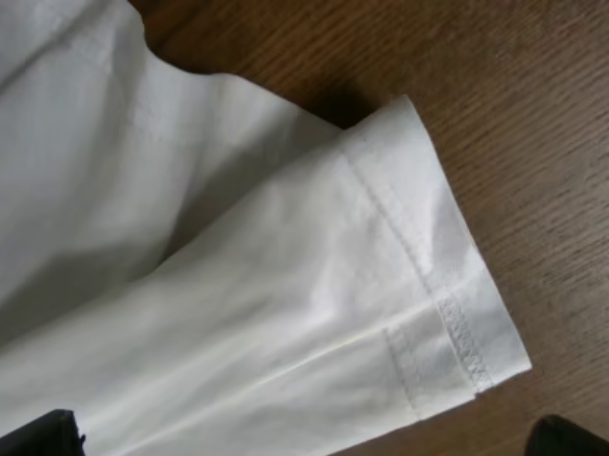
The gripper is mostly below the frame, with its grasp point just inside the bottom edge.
Q: After going 35 millimetres forward, am I still short of the white cloth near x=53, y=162? Answer yes or no.
A: Yes
Q: In the wrist cam view, is the white cloth up or down from where the gripper points, and by how much?
A: 36 millimetres up
Q: how far left or right do the fingers have to go to be in line with the white cloth
A: 83 millimetres left
